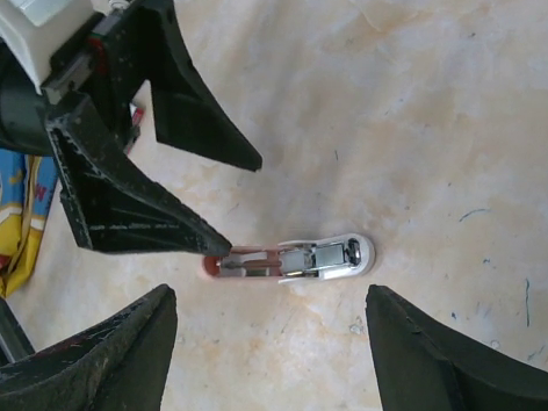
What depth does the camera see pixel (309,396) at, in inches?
11.8 inches
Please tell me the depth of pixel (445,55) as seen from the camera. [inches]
11.1 inches
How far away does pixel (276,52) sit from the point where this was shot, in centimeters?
37.4 centimeters
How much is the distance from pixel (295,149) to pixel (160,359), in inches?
9.4 inches
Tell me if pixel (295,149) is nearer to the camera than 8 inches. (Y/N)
N
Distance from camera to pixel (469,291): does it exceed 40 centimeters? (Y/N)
N
